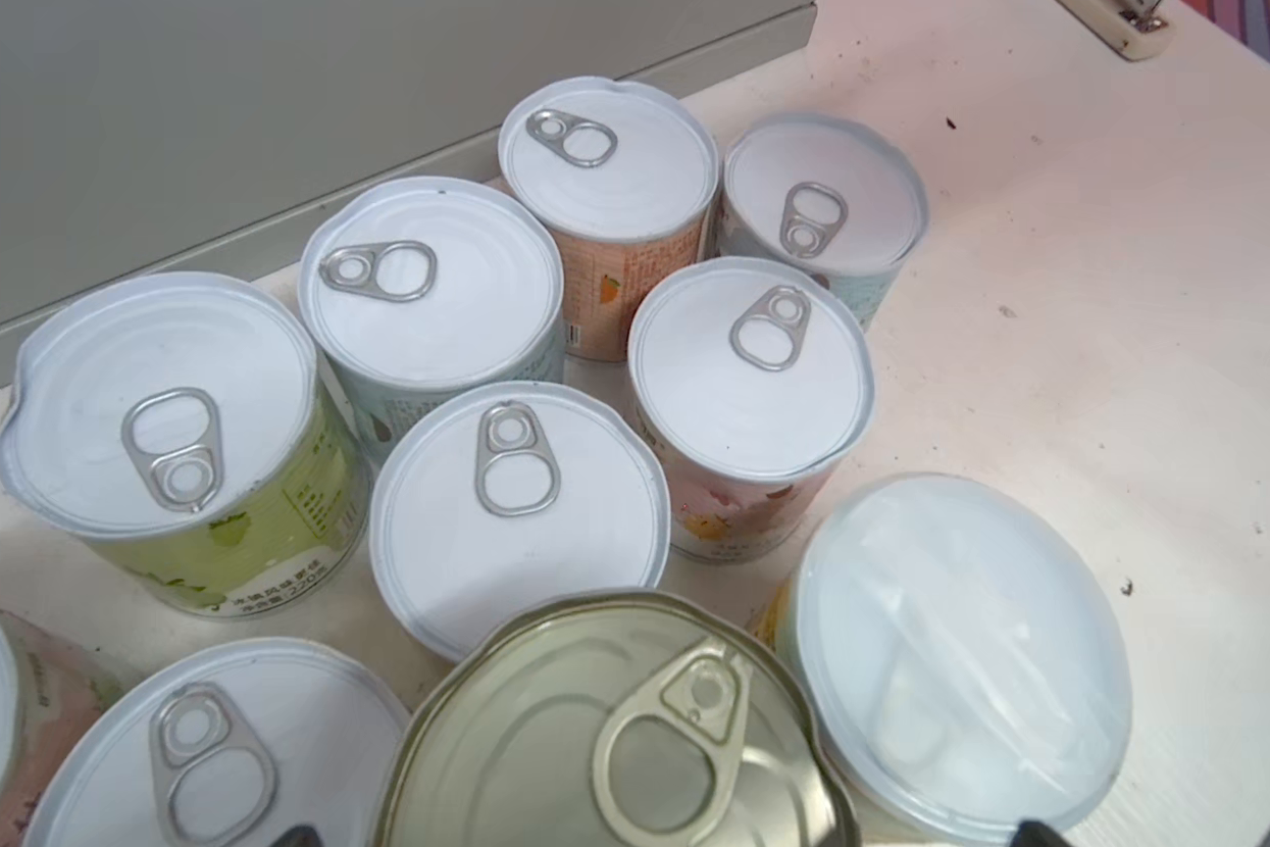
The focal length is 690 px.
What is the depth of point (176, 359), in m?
0.180
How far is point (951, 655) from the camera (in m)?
0.147
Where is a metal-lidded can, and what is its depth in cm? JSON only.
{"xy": [173, 444], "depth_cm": 17.0}
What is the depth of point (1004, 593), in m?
0.155
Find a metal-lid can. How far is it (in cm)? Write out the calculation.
Position in the image: (433, 278)
Edges: (321, 348), (554, 244)
Apparent size = sqrt((554 - 321)**2 + (348 - 244)**2) = 255 px
Real size ~ 7.4 cm
Distance from the camera = focal length * real size / apparent size = 690 * 7.4 / 255 = 20.0 cm
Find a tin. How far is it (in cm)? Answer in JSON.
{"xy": [609, 159], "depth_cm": 23.4}
